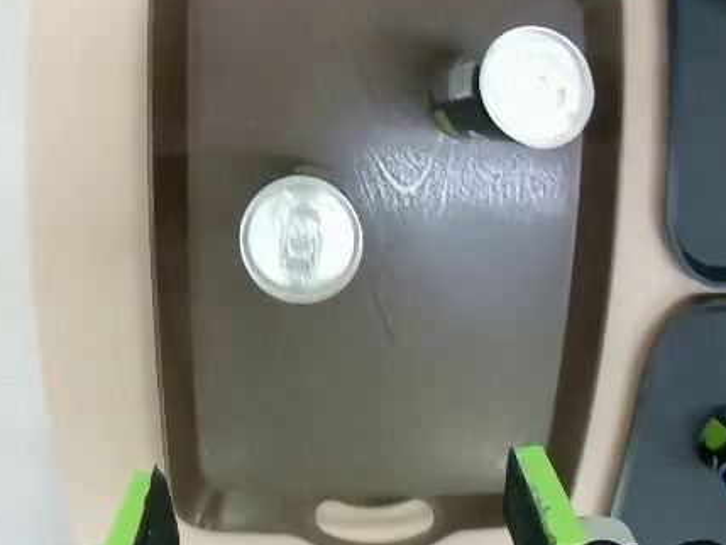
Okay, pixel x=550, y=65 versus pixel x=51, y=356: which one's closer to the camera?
Pretty sure it's pixel x=550, y=65.
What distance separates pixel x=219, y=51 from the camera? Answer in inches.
It's 13.7 inches away.
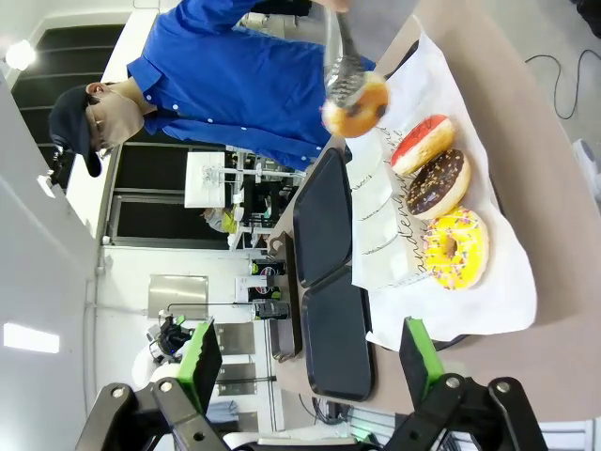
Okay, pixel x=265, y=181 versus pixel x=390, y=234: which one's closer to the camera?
Pretty sure it's pixel x=390, y=234.
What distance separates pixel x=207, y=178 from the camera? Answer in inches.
It's 90.3 inches away.
